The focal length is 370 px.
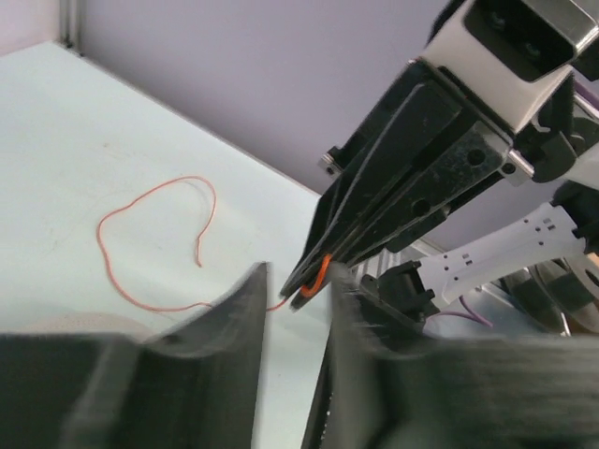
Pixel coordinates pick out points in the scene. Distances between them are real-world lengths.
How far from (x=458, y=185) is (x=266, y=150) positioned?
686mm

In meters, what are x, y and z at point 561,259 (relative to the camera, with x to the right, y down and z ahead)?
(0.599, 0.075, 0.839)

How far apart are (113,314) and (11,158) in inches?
11.04

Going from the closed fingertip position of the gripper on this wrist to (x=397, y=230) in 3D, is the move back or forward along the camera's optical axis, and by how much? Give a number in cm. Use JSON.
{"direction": "forward", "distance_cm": 3.4}

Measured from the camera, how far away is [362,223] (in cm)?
18.4

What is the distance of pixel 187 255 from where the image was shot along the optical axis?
1.788ft

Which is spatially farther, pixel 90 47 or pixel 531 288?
pixel 531 288

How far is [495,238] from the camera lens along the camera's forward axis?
477 mm

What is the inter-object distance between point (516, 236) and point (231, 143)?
0.551 m

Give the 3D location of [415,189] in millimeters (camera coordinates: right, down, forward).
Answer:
(54, -18, 177)

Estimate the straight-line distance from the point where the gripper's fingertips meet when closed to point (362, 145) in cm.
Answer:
9.5

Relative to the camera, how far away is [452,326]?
711mm

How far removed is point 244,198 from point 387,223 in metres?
0.516

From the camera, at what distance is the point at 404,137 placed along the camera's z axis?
0.171 m

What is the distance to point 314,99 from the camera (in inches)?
28.34

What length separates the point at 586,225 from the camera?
1.378 feet

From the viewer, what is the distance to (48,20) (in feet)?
2.289

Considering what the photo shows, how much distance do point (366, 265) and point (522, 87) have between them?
1.877ft

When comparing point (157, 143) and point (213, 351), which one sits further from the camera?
point (157, 143)

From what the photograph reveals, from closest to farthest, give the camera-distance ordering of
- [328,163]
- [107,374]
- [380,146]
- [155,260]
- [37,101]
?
[107,374] < [380,146] < [328,163] < [155,260] < [37,101]

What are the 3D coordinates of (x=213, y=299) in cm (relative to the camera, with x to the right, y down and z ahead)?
(-12.7, 10.3, 52.1)

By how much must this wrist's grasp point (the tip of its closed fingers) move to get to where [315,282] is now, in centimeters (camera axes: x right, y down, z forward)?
(0.8, 1.0, 3.4)

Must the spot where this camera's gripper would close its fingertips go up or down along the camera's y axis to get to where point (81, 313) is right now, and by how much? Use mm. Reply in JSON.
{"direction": "down", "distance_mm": 85}

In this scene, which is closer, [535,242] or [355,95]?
[535,242]

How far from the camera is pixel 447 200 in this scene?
17.6 centimetres

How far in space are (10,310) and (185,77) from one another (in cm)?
54.7

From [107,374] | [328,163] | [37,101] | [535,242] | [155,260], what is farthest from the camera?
[37,101]
